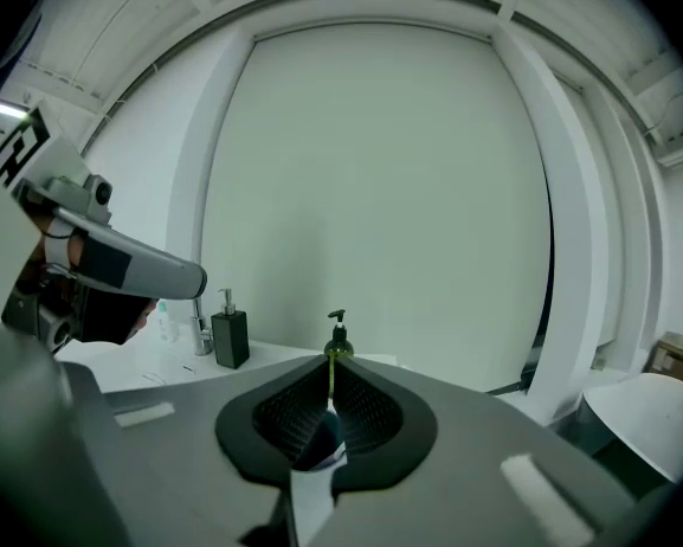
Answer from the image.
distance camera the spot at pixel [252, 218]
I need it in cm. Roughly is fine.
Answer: Somewhere near 61 centimeters.
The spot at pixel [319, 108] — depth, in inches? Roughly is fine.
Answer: Its depth is about 22 inches.
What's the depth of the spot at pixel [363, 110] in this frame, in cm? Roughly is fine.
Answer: The camera is 55 centimeters from the spot at pixel [363, 110].
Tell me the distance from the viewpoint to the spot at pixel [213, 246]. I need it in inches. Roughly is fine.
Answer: 25 inches from the camera.
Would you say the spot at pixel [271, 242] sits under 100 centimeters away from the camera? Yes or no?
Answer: Yes
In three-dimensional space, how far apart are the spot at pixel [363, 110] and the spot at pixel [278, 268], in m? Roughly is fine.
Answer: The distance is about 0.69 meters.
